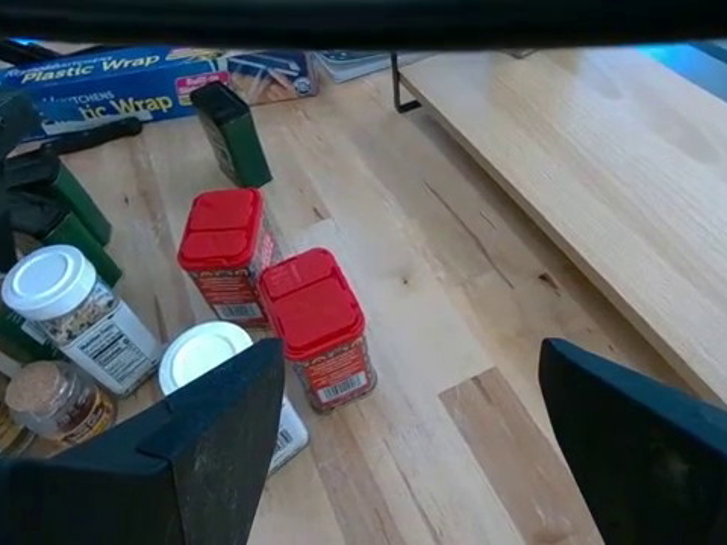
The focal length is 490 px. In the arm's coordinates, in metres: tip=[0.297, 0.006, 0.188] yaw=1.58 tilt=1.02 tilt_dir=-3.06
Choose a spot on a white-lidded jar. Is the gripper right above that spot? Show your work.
White-lidded jar: pixel (53, 288)
Where the gripper would land: (430, 534)
Error right in the image ≈ -0.189 m
Error up in the image ≈ 0.102 m
Image right, in the arm's axes = (cos(yaw), sin(yaw)) = (cos(1.58), sin(1.58)) = (-0.009, 1.000)
Image up, in the arm's axes = (-sin(yaw), cos(yaw)) = (-1.000, -0.009)
Move = error right × image right + error up × image up = -0.189 × (-0.009, 1.000) + 0.102 × (-1.000, -0.009) = (-0.100, -0.190) m
New position = tip + move = (0.297, 0.006) + (-0.100, -0.190) = (0.197, -0.184) m
Distance to move = √((-0.100)² + (-0.190)²) = 0.215 m
Lined up (within 0.02 m)? 0.215 ≥ 0.02, so no
